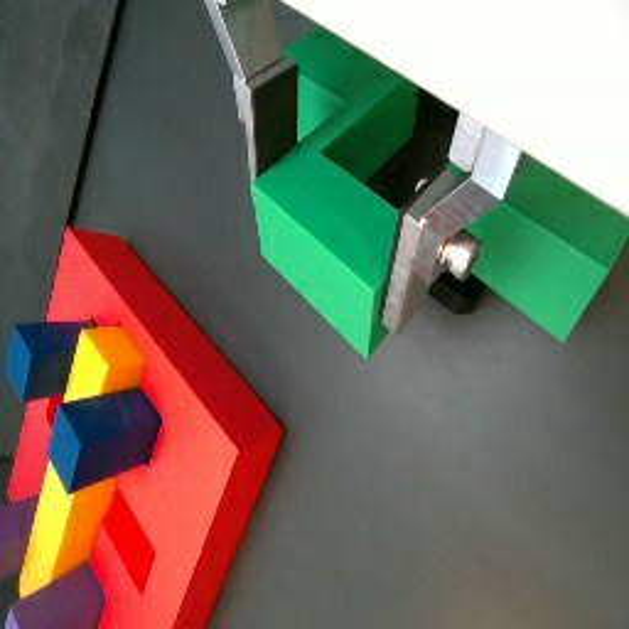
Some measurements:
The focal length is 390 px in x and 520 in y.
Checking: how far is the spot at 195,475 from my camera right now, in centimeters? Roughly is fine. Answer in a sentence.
The distance from the camera to the spot at 195,475 is 25 centimeters.

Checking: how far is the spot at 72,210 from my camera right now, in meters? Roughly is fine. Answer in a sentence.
From where the picture was taken, the spot at 72,210 is about 0.43 meters away.

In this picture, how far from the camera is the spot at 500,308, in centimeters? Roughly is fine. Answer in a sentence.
The z-distance from the camera to the spot at 500,308 is 21 centimeters.

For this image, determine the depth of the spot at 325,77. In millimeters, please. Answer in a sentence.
The spot at 325,77 appears at a camera distance of 198 millimeters.

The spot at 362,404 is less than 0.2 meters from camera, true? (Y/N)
N

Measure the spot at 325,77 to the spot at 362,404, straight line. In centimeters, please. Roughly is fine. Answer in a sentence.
Between the spot at 325,77 and the spot at 362,404, the distance is 15 centimeters.

